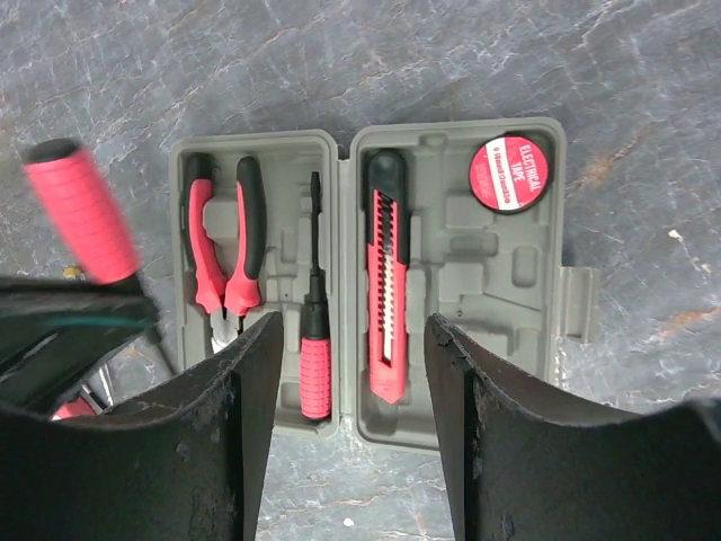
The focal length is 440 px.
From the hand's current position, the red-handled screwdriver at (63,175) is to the left.
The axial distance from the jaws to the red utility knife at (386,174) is thirteen centimetres.
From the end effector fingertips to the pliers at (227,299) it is seventeen centimetres.
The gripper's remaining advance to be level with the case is nine centimetres.
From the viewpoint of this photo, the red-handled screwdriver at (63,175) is fifteen centimetres away.
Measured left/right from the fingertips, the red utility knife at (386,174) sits two centimetres to the right.
